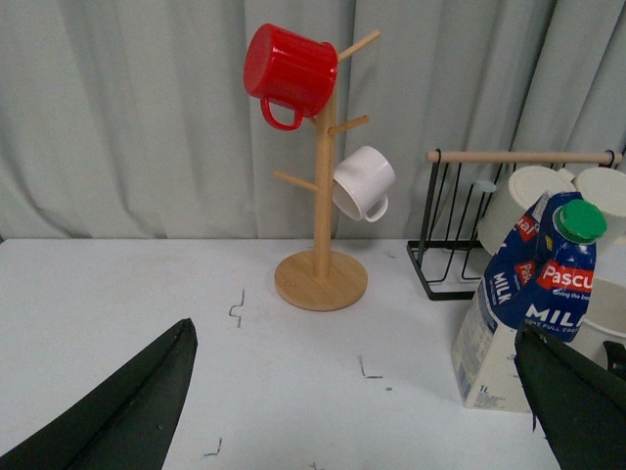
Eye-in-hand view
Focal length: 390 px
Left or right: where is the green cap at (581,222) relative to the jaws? Right
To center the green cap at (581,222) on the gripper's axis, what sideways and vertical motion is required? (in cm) 17.8 centimeters right, 5.4 centimeters down
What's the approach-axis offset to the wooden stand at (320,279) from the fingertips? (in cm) 34.9 centimeters
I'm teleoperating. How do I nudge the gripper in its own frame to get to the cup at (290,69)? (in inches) 1.2 inches left, 1.1 inches up, 12.0 inches forward
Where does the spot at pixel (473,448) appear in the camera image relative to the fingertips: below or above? Below
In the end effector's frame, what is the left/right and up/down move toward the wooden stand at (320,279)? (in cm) 0.1 centimeters right, 23.6 centimeters down
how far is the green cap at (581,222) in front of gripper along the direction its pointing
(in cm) 16.1 centimeters
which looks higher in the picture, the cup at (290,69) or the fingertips The cup at (290,69)
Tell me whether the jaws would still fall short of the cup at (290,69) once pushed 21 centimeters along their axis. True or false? True
